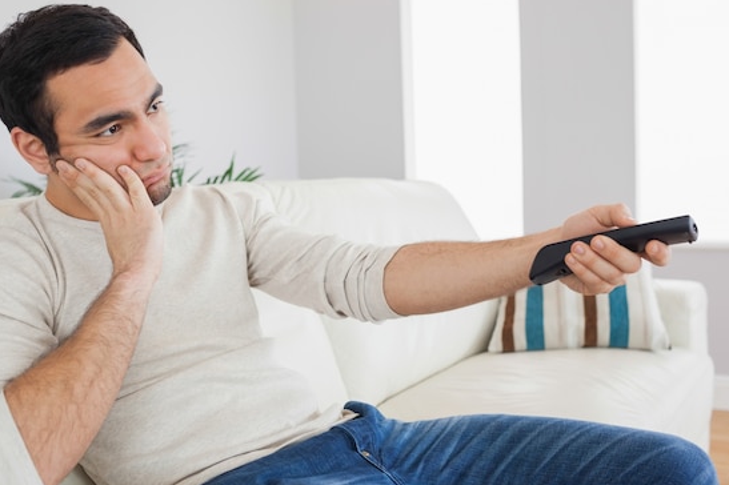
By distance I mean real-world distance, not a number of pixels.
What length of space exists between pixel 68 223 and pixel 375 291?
0.48 m

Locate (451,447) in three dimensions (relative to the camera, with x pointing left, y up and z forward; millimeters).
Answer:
(-131, -308, 1344)

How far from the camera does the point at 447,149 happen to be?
4392 mm

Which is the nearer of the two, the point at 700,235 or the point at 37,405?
the point at 37,405

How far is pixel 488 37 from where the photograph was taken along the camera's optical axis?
4.28 meters

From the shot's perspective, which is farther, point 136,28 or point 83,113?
point 136,28

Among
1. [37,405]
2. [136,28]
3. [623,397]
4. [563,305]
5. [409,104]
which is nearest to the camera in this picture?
[37,405]

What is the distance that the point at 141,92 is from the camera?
1362mm

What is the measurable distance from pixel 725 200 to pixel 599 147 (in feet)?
1.83

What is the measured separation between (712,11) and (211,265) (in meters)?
2.99

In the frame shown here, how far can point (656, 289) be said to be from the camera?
2759 mm

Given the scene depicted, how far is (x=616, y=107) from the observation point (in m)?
3.76

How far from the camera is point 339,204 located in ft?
7.60

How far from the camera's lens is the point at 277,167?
4218mm

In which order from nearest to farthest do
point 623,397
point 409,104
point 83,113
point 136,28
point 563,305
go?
point 83,113, point 623,397, point 563,305, point 136,28, point 409,104

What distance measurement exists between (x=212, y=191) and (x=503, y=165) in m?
2.87

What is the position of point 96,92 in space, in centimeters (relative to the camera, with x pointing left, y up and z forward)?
(40, 23, 133)

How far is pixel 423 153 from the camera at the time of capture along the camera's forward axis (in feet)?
14.3

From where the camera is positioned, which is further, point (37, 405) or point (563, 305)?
point (563, 305)

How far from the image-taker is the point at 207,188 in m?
1.61

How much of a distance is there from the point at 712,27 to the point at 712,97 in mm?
289

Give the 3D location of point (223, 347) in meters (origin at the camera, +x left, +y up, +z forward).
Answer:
(0.22, -0.16, 1.37)

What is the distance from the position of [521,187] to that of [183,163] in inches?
63.5
